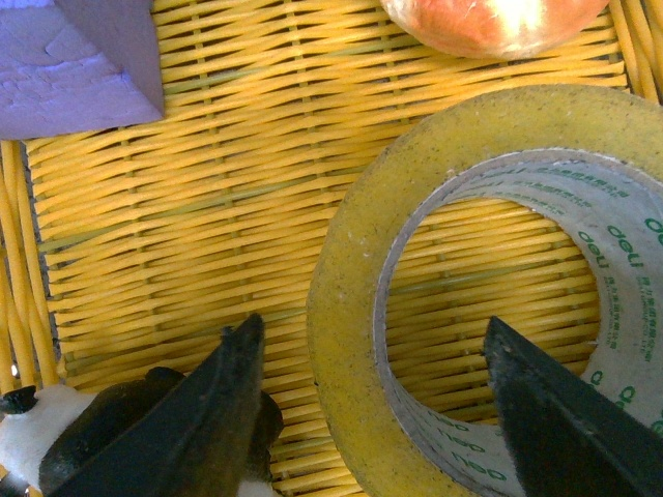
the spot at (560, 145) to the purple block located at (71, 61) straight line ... 12.3 centimeters.
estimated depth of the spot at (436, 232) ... 14.4 centimeters.
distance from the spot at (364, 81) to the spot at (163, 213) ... 8.7 centimeters.
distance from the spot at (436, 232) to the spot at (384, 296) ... 5.8 centimeters.
